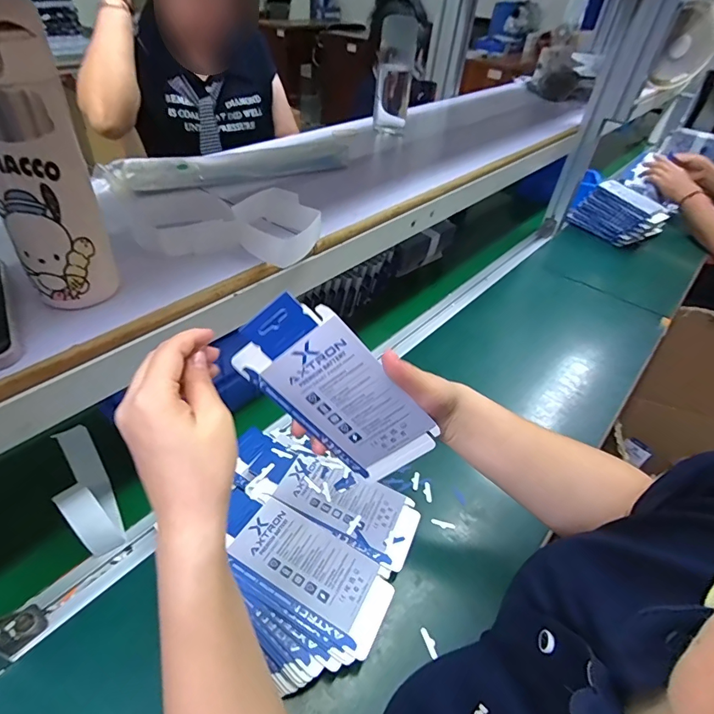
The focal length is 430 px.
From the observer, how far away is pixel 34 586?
15.87 inches

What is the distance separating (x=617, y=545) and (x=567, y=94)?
3.952 feet

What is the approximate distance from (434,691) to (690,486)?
19.8 centimetres

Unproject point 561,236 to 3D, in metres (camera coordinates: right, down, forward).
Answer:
(0.493, -0.289, 1.109)

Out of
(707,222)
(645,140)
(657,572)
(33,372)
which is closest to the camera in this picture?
(657,572)

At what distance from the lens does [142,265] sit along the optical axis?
1.361 ft

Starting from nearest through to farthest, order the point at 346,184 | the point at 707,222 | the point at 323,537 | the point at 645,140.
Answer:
1. the point at 323,537
2. the point at 346,184
3. the point at 707,222
4. the point at 645,140

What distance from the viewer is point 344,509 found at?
468 millimetres

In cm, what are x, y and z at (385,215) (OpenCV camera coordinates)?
(3.3, -17.3, 54.9)

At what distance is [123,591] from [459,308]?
0.673 metres

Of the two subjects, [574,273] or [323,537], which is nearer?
[323,537]

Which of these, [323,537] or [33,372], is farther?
[323,537]

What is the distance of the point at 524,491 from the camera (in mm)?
401

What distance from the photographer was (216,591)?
0.808 feet

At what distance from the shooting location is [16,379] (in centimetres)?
28.3

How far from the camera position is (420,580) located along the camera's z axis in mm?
438

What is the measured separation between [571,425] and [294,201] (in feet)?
1.575

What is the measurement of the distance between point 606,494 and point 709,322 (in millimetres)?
843

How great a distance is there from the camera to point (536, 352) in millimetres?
757

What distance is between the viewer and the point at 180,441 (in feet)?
0.810

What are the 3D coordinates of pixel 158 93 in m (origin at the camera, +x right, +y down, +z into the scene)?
(-0.428, -0.561, 0.941)

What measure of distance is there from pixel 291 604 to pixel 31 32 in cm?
44.3

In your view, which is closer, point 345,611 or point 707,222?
point 345,611
